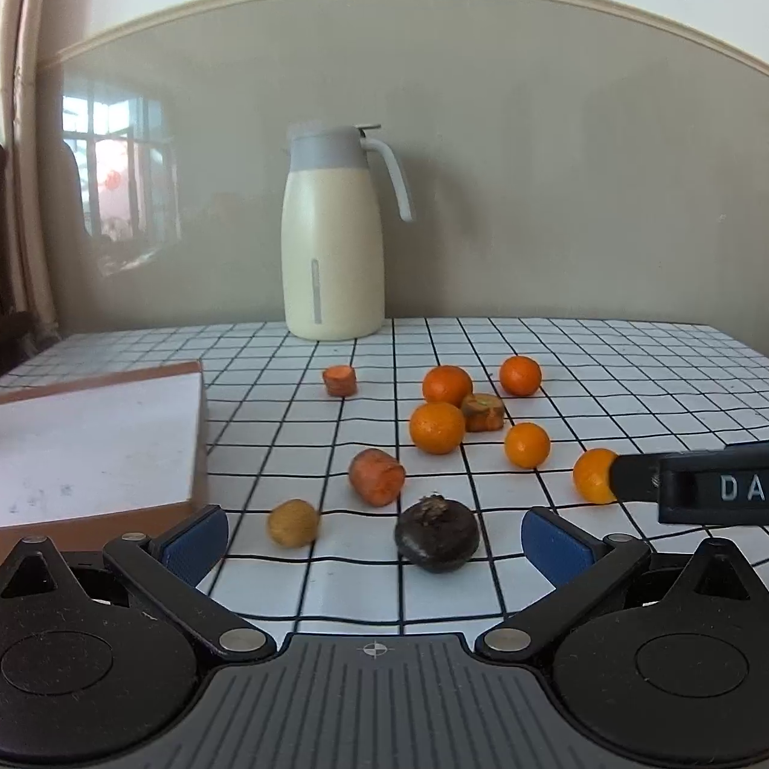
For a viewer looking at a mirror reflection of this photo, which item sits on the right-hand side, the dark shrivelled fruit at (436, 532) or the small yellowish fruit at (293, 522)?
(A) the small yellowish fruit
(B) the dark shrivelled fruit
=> A
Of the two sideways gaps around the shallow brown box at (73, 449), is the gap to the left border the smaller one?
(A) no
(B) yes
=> B
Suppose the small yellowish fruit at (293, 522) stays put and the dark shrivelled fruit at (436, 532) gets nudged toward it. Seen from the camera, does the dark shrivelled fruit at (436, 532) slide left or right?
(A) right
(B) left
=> B
